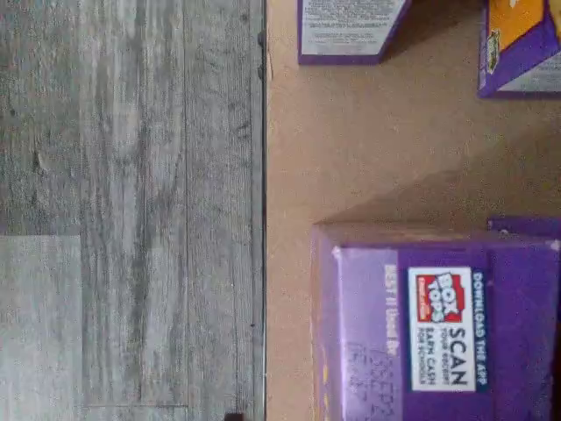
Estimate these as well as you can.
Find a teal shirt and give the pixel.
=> not found
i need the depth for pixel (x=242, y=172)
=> 38 cm
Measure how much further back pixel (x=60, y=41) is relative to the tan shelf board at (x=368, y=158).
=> 7 cm
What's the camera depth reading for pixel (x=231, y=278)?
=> 38 cm
